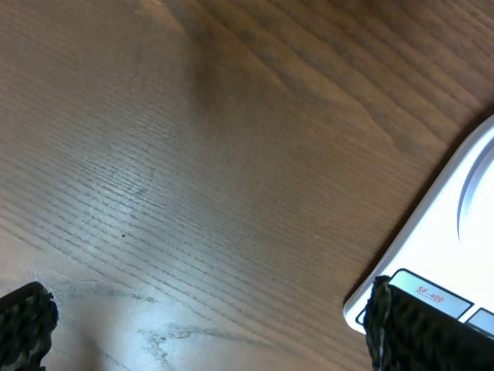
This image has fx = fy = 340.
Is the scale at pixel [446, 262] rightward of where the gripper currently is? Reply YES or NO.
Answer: YES
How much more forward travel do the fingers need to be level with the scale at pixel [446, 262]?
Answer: 11.3 cm
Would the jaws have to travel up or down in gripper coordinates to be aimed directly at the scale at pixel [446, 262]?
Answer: down
